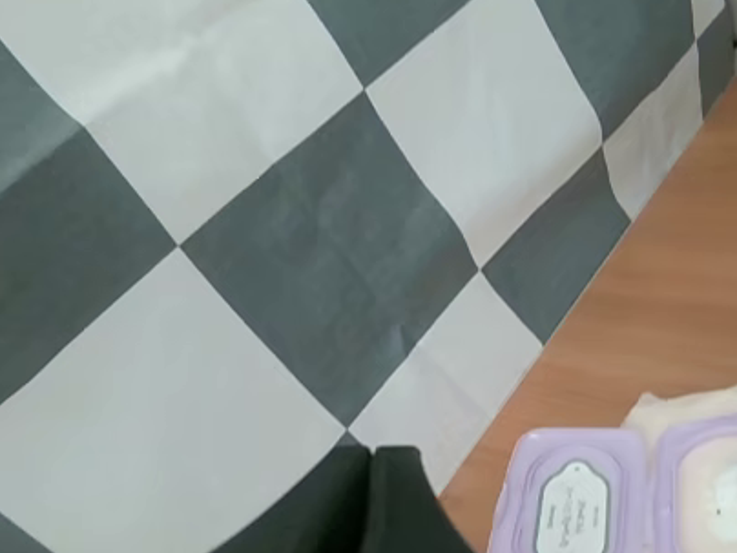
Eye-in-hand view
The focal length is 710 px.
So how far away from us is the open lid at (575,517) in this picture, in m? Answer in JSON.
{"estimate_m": 0.321}

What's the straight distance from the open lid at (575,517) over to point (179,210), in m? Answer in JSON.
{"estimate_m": 0.263}

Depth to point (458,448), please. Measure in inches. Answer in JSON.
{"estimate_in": 19.3}

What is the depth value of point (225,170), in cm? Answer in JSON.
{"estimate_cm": 41.9}

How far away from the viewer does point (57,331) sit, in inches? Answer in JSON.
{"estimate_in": 14.5}

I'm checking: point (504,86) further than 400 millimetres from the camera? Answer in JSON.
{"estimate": true}

